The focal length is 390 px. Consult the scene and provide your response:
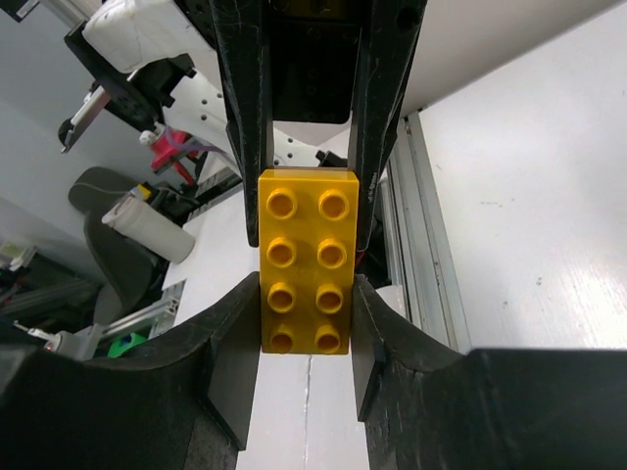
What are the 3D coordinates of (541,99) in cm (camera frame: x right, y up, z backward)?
(30.9, 18.7, -53.7)

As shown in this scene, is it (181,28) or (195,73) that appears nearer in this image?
(181,28)

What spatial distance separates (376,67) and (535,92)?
527 mm

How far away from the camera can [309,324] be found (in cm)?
13.4

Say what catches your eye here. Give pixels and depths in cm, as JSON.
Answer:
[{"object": "brick", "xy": [306, 264], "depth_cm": 12.8}]

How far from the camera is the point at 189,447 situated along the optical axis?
7.0cm

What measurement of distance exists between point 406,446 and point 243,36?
5.08 inches

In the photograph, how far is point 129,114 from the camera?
1.522 feet

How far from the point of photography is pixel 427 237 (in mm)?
532

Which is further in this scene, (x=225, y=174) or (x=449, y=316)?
(x=225, y=174)

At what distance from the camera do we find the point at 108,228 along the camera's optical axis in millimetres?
1791

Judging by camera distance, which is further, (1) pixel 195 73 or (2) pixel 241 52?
(1) pixel 195 73

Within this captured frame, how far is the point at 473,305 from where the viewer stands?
1.407ft

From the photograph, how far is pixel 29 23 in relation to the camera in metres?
2.108

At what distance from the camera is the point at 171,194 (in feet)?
8.944

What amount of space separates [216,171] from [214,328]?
1071 mm

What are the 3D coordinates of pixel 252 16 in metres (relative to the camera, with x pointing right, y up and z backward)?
(-0.024, 0.073, -0.129)
